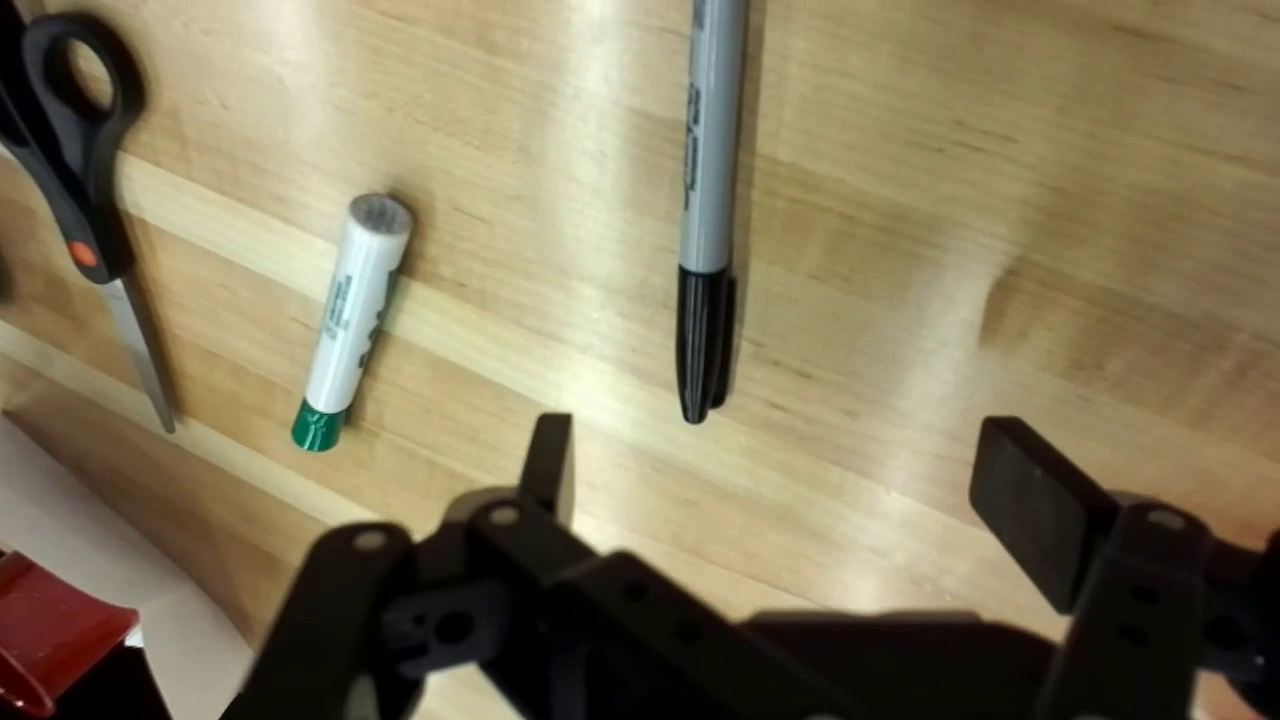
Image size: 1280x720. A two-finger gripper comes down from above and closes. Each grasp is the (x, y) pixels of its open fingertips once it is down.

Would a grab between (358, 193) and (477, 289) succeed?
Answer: No

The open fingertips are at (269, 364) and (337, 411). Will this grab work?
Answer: No

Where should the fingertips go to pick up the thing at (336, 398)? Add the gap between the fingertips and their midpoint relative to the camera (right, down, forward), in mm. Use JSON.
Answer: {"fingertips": [[314, 303], [402, 365]], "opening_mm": 37, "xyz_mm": [-98, -9, 256]}

